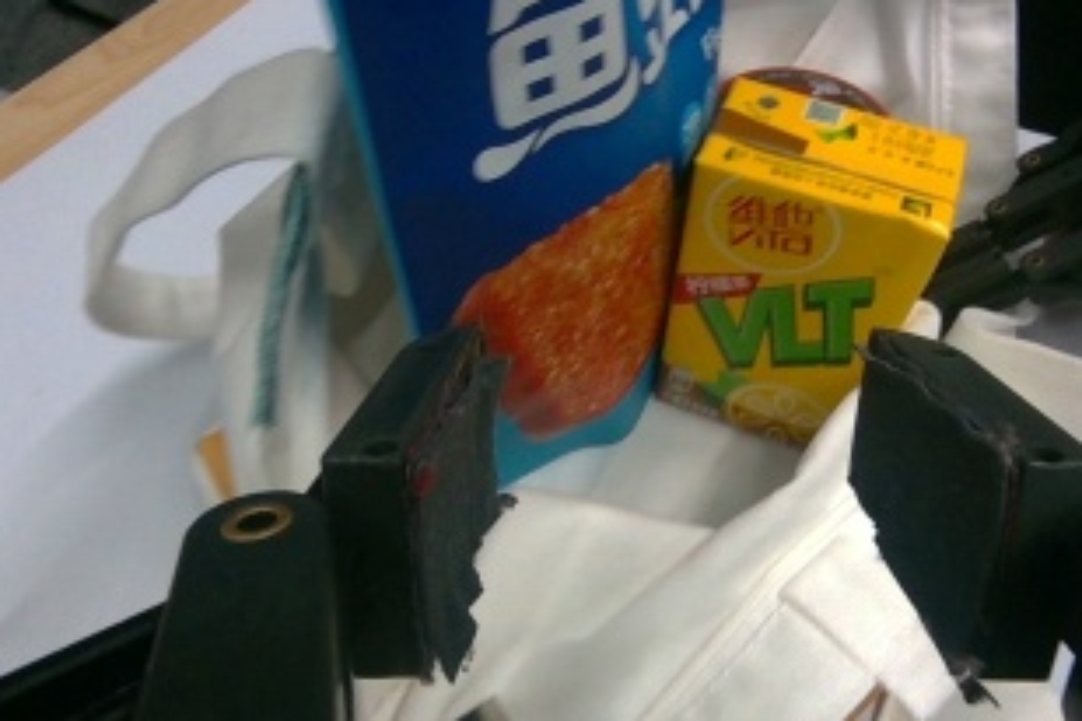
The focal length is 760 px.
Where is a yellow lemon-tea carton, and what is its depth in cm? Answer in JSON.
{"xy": [810, 274], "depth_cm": 20.1}
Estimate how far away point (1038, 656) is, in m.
0.079
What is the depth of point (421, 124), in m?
0.129
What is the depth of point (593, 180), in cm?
17.1
